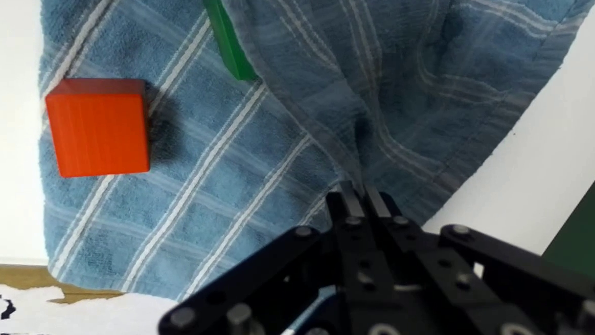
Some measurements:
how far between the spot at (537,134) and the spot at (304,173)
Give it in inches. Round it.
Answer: 11 in.
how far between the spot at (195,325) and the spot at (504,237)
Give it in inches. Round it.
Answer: 19 in.
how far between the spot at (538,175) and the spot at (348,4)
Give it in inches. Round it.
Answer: 14 in.
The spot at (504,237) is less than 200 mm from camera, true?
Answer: Nope.
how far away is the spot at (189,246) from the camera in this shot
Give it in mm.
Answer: 312 mm.
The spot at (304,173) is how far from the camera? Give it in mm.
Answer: 315 mm.
